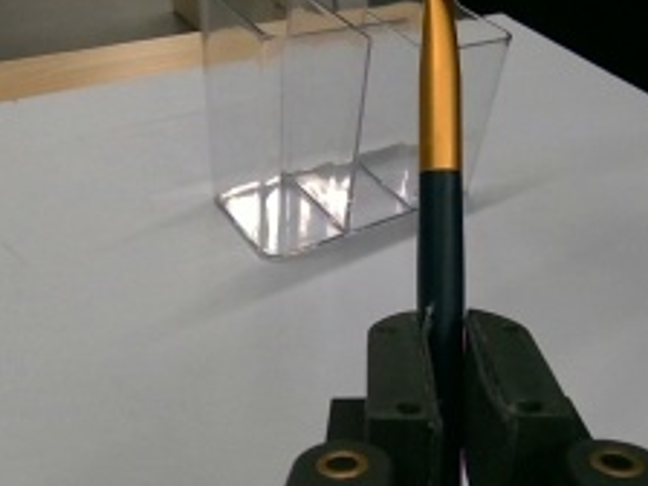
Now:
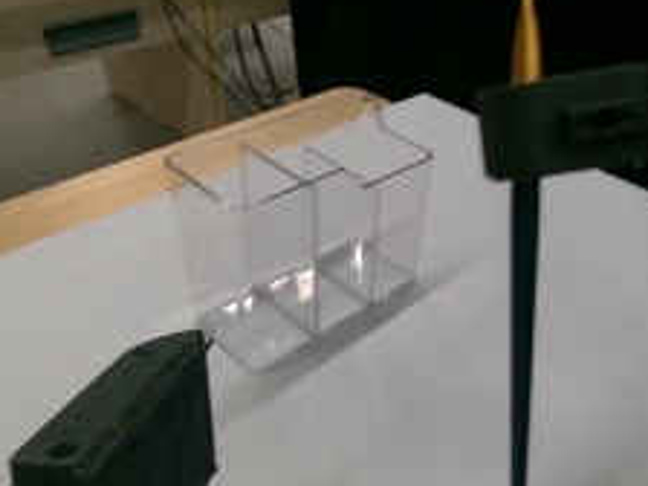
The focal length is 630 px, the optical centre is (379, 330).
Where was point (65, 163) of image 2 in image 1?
hidden
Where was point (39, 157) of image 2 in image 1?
hidden
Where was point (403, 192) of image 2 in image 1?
[470, 75]
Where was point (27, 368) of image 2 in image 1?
[16, 217]
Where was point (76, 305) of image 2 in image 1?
[84, 162]
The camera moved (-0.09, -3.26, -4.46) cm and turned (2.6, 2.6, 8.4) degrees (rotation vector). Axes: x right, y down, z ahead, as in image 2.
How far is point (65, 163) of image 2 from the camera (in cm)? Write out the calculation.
Match in image 1: hidden, so can't triangulate
Depth by eye ≈ 163.6 cm
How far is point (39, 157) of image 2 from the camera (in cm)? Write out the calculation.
Match in image 1: hidden, so can't triangulate
Depth by eye ≈ 164.2 cm
